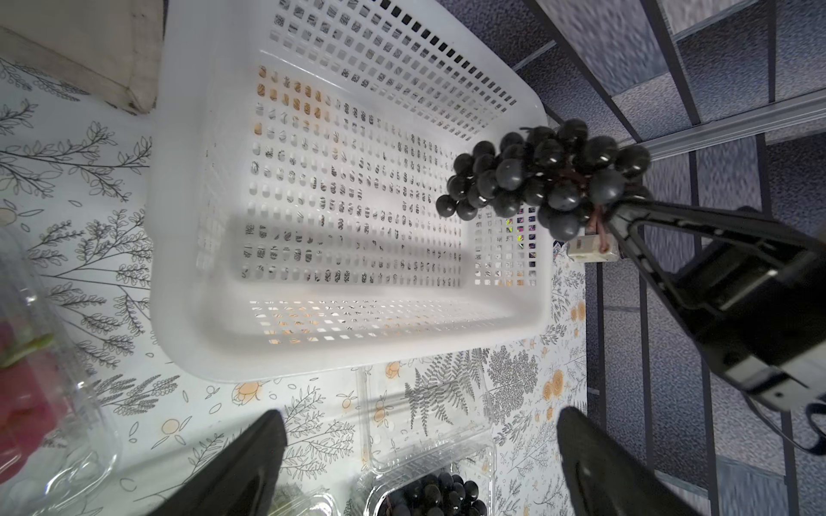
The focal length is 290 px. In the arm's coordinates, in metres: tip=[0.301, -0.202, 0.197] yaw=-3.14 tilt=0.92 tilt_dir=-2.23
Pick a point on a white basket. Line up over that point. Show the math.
White basket: pixel (391, 284)
Where the gripper would land: (315, 379)
Gap right in the image ~ 0.110 m
Gap up in the image ~ 0.069 m
Image right, in the arm's axes = (cos(yaw), sin(yaw)) = (cos(-3.14), sin(-3.14)) = (-1.000, -0.002)
Image up, in the arm's axes = (-sin(yaw), cos(yaw)) = (0.002, -1.000)
Move = gap right * image right + gap up * image up = 0.110 * (-1.000, -0.002) + 0.069 * (0.002, -1.000) = (-0.110, -0.069) m
Target = tip + move = (0.301, -0.202) + (-0.110, -0.069) = (0.191, -0.271) m
Length of the move = sqrt((-0.110)**2 + (-0.069)**2) = 0.130 m
Already lined up (within 0.02 m)? 0.130 >= 0.02, so no
